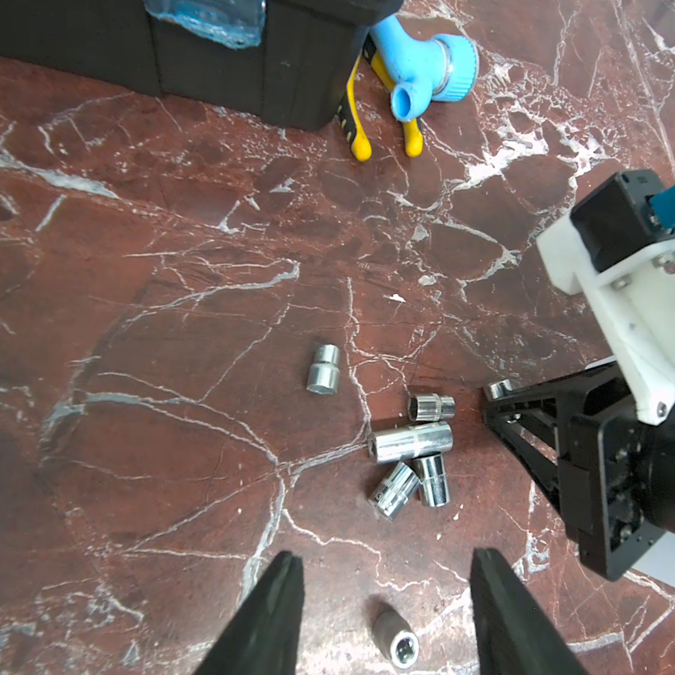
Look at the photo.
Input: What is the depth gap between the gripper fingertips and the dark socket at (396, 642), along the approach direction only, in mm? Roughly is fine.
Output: roughly 47mm
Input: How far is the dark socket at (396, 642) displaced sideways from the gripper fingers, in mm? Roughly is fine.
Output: 6mm to the right
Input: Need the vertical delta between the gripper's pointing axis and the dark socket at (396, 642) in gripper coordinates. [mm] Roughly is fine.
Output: 120mm down
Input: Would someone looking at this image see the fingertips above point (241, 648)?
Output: yes
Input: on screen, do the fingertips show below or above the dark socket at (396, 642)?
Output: above
